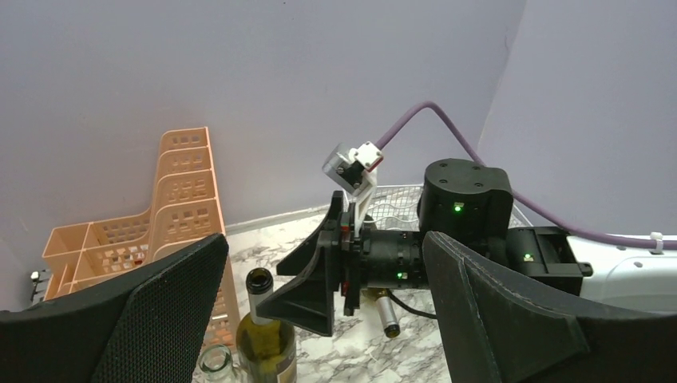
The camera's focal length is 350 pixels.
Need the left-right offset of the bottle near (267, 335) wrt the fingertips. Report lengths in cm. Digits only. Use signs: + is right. -8
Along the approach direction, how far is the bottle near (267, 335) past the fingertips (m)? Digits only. 0.05
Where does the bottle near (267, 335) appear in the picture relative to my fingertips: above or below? below
